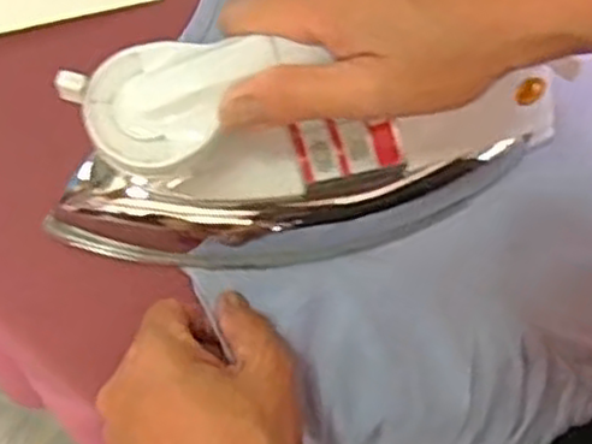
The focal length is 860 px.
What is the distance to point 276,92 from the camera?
0.31 meters

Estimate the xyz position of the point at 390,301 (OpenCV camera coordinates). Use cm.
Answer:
(4.4, 3.7, 41.6)

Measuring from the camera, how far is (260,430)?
0.34 metres

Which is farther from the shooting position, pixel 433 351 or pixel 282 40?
pixel 433 351

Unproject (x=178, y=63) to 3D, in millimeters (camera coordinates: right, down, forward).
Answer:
(-46, -62, 329)

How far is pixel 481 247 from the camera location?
426 millimetres

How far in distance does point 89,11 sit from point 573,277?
283 mm

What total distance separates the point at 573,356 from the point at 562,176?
0.297ft

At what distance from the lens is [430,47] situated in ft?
0.99

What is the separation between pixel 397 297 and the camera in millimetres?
417

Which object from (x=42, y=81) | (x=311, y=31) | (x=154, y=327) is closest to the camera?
(x=311, y=31)

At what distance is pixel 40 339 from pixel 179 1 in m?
0.20

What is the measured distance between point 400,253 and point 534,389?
3.38 inches

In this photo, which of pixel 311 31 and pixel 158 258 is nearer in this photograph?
pixel 311 31

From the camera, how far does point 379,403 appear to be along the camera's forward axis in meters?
0.41

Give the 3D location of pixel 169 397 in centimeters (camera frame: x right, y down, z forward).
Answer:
(-5.0, 6.9, 33.9)

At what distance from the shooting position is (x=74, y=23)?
0.45 m

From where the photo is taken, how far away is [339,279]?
418 millimetres

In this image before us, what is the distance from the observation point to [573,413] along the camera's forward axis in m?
0.41

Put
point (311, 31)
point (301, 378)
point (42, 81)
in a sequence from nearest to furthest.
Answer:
1. point (311, 31)
2. point (301, 378)
3. point (42, 81)

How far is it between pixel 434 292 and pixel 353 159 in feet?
0.27

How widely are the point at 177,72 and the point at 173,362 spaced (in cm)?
11.6

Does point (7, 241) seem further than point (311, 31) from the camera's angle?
Yes
